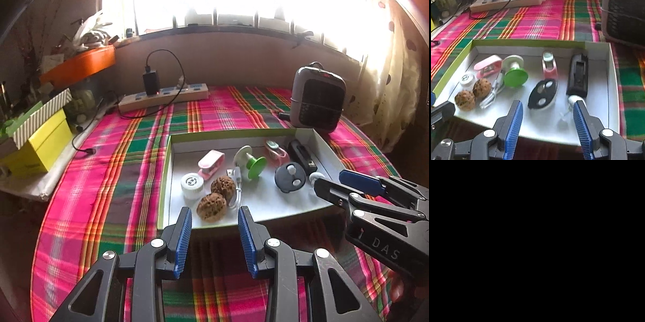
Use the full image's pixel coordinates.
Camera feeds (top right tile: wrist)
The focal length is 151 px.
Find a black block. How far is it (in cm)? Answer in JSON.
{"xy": [578, 76], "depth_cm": 18.7}
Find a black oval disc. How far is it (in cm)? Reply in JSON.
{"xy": [543, 93], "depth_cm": 17.7}
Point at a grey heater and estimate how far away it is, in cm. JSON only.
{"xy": [633, 10], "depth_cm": 19.6}
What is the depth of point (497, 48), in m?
0.259
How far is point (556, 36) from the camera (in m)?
0.289
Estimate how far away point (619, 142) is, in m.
0.066
